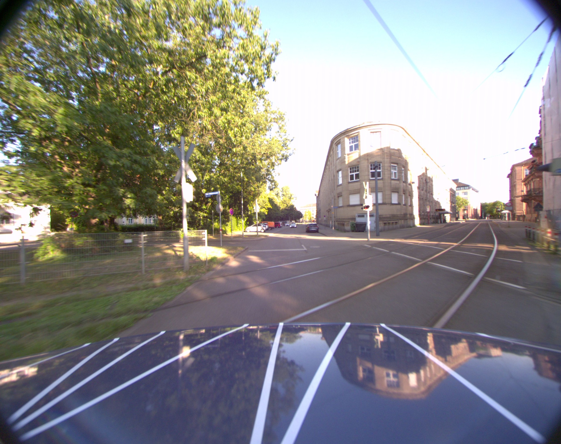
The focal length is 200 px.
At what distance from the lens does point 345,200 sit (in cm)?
3137

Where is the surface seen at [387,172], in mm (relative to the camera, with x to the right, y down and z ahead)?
(15316, -7514, 28624)

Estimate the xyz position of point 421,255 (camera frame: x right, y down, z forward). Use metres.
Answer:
(6.27, 1.41, 8.84)

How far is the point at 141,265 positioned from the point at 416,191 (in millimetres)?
42878

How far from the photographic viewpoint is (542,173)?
14.8 feet

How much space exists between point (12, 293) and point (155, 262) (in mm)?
3698

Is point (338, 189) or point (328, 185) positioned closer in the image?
point (338, 189)

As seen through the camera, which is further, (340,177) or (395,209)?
(340,177)

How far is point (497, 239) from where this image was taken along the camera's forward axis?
47.3ft

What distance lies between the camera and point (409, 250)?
1027 cm

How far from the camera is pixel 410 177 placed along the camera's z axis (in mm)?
34255

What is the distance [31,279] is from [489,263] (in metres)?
15.3

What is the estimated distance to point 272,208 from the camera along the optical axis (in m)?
54.3

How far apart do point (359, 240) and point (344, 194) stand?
16.4 metres

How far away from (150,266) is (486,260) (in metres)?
12.9

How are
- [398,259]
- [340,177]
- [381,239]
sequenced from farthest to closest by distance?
[340,177] → [381,239] → [398,259]

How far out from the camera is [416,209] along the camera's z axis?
3663 centimetres

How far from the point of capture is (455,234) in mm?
19649

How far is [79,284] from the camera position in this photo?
5.38 metres

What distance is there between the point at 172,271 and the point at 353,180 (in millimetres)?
36685

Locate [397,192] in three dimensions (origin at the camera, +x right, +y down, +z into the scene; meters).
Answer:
(17.46, -4.73, 29.76)

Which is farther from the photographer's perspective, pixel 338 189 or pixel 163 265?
pixel 338 189

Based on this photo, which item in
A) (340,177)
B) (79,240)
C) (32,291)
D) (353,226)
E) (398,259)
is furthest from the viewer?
(340,177)
